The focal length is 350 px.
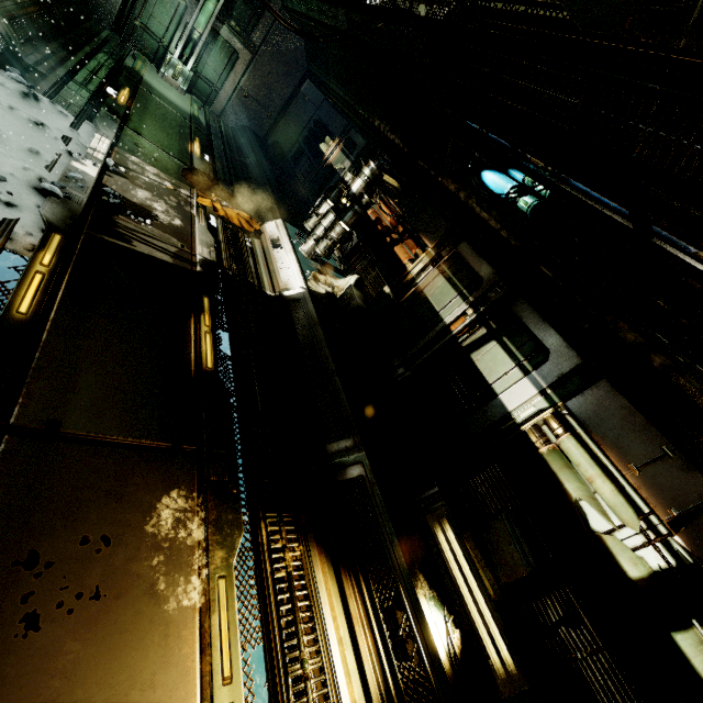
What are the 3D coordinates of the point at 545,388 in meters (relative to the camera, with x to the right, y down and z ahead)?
(2.74, 0.52, 4.98)

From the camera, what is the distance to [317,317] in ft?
20.5

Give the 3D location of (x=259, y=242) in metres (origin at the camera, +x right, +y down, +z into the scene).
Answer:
(-2.07, -2.47, 7.94)

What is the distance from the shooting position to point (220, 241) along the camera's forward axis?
6672 mm

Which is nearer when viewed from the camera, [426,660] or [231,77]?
[426,660]

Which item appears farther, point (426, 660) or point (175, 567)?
point (426, 660)

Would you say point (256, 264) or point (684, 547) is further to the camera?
point (256, 264)

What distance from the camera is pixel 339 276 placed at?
8.87 metres

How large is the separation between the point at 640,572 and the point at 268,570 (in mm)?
3907

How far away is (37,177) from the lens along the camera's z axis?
4.23 meters

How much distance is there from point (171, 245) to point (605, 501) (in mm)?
6823

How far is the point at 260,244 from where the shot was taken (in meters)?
7.90

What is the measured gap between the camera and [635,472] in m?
4.04

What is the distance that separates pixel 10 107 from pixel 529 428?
8.39m

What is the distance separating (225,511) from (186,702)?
4.00ft

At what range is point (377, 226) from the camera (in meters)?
9.00

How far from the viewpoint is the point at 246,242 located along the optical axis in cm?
744

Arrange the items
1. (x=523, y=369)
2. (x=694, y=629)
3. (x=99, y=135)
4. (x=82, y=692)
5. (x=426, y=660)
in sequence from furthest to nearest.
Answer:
(x=99, y=135) > (x=523, y=369) > (x=694, y=629) > (x=426, y=660) > (x=82, y=692)

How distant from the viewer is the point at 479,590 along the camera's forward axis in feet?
12.5

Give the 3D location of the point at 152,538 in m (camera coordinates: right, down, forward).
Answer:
(-1.50, 1.41, 2.64)

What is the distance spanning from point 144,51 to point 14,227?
1202 cm

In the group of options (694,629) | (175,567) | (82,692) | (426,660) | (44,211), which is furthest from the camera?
(44,211)

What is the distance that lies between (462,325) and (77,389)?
5258mm
